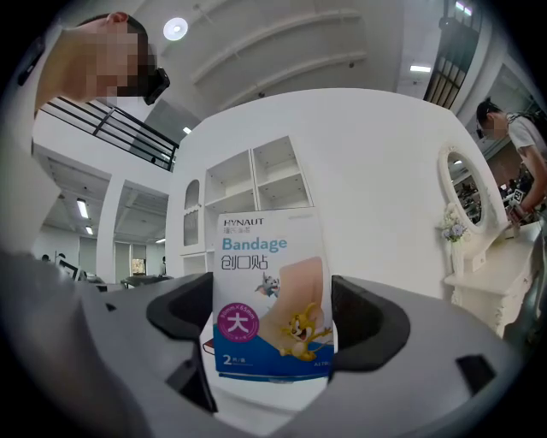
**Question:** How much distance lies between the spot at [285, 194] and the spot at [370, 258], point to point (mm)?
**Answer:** 671

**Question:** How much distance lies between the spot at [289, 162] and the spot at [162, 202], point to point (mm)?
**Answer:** 2830

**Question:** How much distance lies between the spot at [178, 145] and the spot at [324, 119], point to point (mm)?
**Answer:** 2921

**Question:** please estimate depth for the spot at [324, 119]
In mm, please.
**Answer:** 933

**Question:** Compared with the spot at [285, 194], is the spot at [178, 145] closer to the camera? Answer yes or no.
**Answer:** no

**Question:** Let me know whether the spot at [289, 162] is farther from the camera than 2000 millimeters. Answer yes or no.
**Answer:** no

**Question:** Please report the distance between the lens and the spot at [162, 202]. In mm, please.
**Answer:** 2275

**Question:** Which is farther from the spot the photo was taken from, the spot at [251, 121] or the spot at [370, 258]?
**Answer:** spot at [251, 121]

